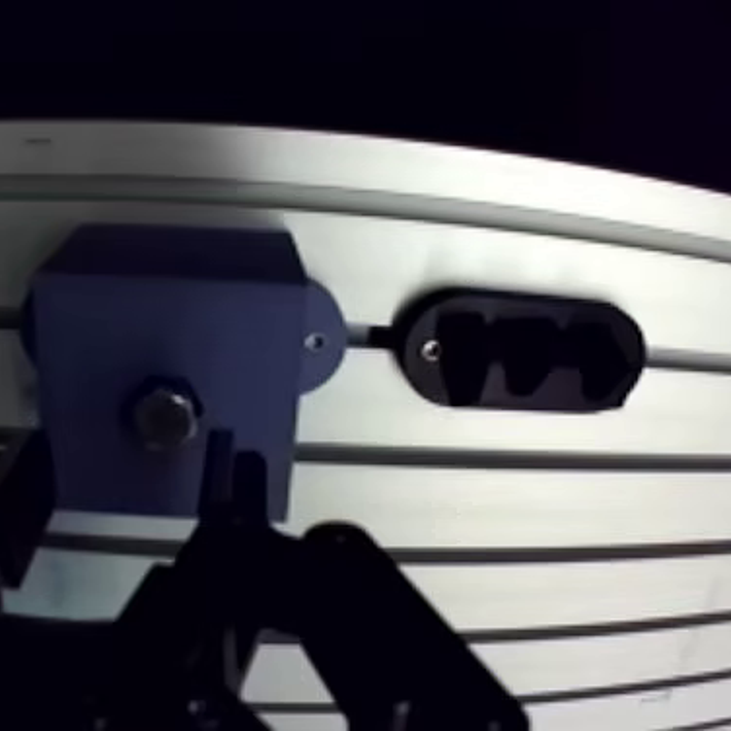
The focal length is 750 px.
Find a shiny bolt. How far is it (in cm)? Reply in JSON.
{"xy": [166, 420], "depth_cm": 20.2}
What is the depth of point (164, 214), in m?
0.257
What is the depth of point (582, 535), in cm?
31.9
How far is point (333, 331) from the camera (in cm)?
26.5
